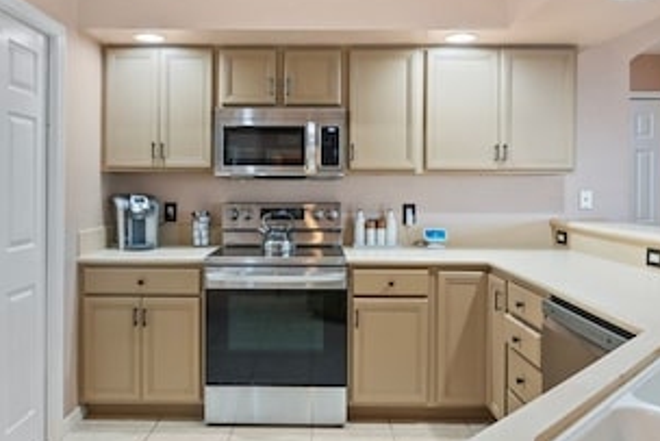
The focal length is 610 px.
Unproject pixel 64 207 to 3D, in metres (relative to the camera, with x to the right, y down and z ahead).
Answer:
(-1.32, -0.07, 2.95)

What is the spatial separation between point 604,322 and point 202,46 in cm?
256

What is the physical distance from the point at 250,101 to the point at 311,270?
106 cm

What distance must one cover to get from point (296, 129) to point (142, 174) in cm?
105

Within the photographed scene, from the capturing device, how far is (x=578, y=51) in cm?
371

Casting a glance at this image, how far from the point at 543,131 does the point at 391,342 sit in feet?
4.98

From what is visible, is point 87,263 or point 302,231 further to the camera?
point 302,231

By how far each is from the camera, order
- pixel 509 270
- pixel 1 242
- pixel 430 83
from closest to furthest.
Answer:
1. pixel 1 242
2. pixel 509 270
3. pixel 430 83

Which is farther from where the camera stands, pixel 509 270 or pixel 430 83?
pixel 430 83

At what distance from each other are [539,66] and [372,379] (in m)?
2.02

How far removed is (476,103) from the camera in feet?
11.7

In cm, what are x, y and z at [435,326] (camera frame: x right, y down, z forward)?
(55, 56, 329)

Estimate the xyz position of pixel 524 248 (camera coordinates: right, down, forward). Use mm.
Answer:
(1206, 166, 3863)

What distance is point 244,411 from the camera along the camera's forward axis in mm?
3220

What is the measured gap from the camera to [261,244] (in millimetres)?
3758

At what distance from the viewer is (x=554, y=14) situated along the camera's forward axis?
115 inches

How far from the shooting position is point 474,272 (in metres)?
3.28

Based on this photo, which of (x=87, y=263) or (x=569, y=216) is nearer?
(x=87, y=263)

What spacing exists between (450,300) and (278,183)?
127 cm

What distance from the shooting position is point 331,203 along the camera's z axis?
3.79m

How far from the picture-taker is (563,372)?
2345 millimetres

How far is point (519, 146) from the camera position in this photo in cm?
359

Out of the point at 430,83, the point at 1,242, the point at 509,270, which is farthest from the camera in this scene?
the point at 430,83
